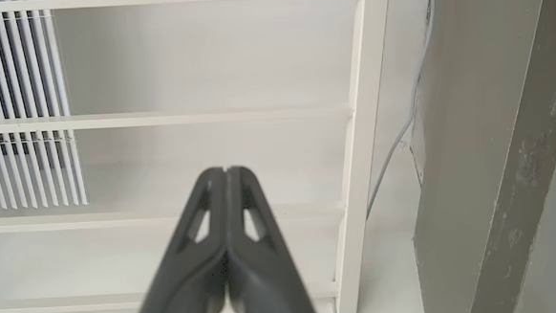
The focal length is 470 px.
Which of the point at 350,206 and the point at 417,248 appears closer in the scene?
the point at 350,206

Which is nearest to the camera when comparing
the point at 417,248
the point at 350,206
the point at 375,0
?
the point at 375,0

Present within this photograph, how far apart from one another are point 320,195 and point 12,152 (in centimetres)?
67.9

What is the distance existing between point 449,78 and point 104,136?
2.305ft

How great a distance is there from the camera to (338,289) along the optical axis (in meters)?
0.964

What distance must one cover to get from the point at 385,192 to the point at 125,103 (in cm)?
61.3

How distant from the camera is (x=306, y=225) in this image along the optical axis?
1054 mm

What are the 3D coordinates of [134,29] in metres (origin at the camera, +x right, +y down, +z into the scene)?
(-0.295, -0.265, 0.931)

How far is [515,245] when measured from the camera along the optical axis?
781 mm

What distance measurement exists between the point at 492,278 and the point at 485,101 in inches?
11.19

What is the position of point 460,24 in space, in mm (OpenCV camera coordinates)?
(302, -221, 817)

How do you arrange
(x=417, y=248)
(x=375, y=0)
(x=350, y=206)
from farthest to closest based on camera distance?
(x=417, y=248)
(x=350, y=206)
(x=375, y=0)

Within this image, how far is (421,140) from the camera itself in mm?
1009

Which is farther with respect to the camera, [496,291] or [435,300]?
[435,300]

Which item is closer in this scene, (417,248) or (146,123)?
(146,123)

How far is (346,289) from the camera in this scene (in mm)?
962

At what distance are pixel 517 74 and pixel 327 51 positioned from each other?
0.420 m

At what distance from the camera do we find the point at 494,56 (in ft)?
2.390

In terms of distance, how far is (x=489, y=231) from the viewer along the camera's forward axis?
0.768m

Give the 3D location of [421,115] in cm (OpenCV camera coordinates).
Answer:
(29.0, -8.5, 99.7)

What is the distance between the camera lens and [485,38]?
0.751 meters

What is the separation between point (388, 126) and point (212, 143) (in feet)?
1.274

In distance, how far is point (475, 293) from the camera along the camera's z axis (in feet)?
2.690
